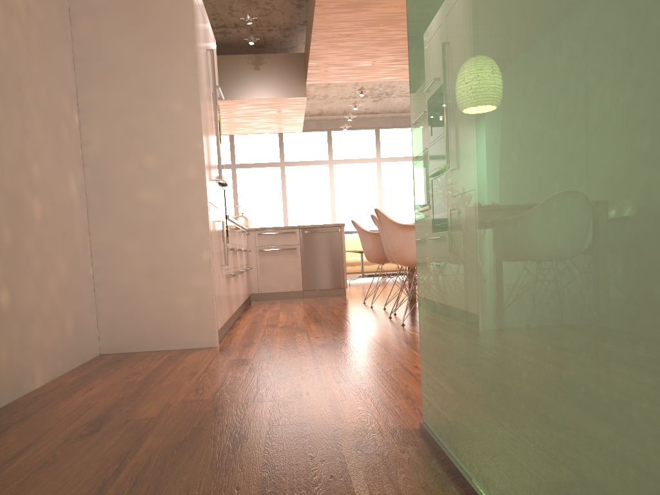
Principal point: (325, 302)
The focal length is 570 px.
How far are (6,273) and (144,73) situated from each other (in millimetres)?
1611

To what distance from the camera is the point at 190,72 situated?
134 inches

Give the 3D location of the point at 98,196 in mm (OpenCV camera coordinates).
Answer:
(-1371, -638, 3429)

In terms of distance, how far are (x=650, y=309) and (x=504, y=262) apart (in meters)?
0.41

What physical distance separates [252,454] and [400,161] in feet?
36.7

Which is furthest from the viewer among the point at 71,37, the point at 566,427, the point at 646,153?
the point at 71,37

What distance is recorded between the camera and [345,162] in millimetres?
12022

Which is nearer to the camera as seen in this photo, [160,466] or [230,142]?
[160,466]

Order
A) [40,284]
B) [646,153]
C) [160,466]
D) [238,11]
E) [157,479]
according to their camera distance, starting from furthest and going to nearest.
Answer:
1. [238,11]
2. [40,284]
3. [160,466]
4. [157,479]
5. [646,153]

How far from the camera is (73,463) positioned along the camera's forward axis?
5.22ft

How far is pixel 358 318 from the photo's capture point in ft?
15.2

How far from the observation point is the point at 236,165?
38.9ft

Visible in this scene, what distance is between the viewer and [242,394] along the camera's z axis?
2286 mm

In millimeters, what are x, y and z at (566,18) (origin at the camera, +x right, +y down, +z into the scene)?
(313, -371, 741)

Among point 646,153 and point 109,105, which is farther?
point 109,105

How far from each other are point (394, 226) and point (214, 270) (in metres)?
1.34

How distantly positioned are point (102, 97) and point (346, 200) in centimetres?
894

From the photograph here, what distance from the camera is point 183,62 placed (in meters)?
3.40

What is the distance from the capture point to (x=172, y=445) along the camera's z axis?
1.71m

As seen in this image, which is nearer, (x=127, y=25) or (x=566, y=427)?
(x=566, y=427)

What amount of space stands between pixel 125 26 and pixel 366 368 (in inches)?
97.6

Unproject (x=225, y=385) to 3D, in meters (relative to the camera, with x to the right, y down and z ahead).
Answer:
(-0.43, 0.36, 2.46)

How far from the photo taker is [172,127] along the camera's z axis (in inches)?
135
